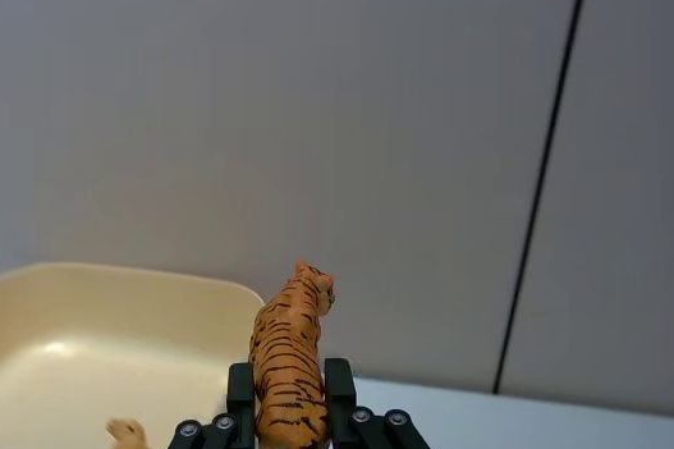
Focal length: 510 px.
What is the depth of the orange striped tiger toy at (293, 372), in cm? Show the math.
Physical size ≈ 2.3 cm
Edge pixels: (252, 371), (321, 373)
Size in pixels = √((321 - 252)² + (373 - 371)²) = 69 px
Distance = focal length × physical size / size in pixels = 510 × 2.3 / 69 = 17.0 cm
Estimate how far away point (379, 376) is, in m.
0.411
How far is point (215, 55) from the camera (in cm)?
31.0
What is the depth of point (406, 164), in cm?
31.4
